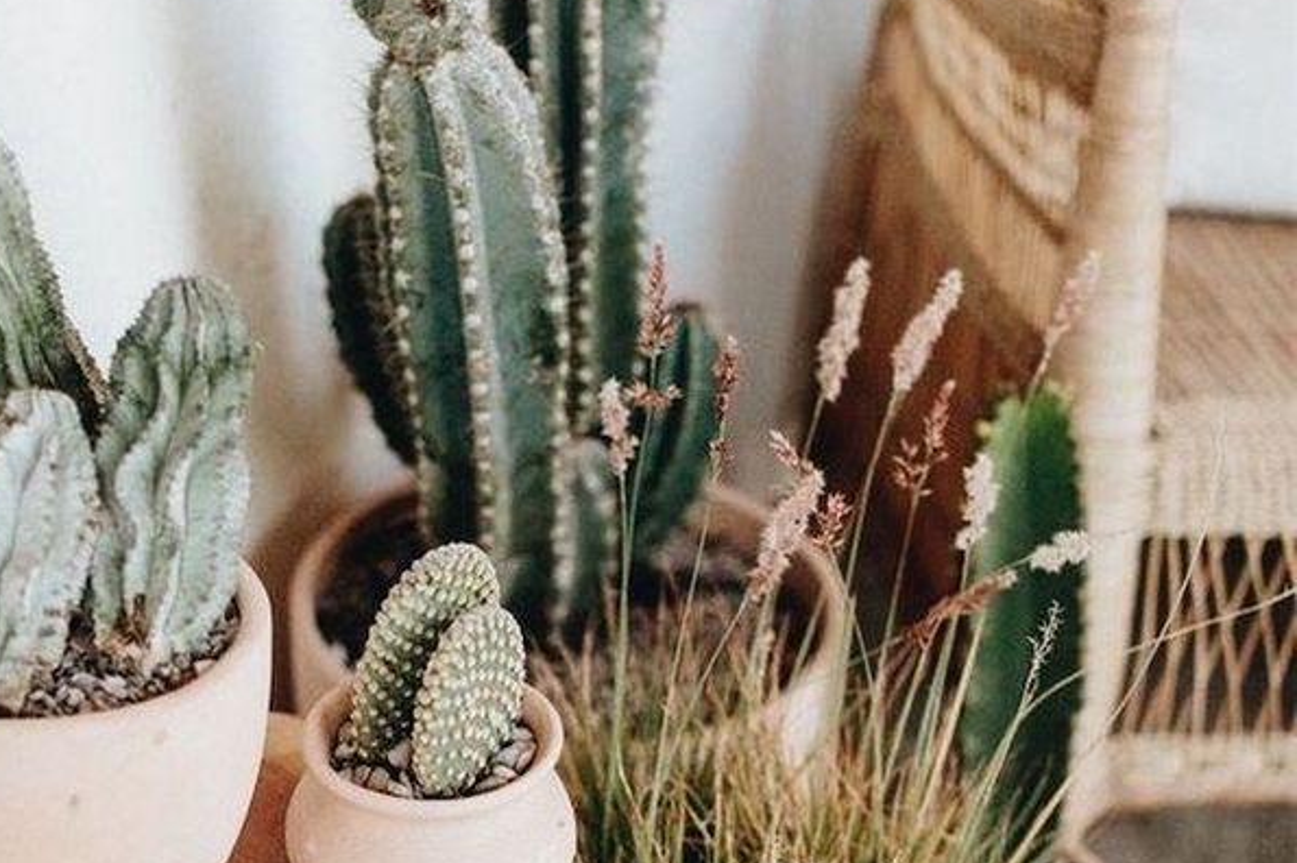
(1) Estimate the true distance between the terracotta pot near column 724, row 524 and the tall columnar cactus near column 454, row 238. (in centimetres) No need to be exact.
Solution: Approximately 35 cm
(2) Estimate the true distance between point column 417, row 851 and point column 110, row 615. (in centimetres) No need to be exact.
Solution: Approximately 17 cm
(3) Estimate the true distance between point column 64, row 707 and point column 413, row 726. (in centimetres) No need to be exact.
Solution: Approximately 18 cm
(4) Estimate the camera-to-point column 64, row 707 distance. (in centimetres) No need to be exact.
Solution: Approximately 158 cm
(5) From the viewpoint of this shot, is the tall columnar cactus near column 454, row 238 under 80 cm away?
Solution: No
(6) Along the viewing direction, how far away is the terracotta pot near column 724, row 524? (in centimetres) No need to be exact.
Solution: Approximately 214 cm
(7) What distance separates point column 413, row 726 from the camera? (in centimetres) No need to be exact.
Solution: Approximately 169 cm
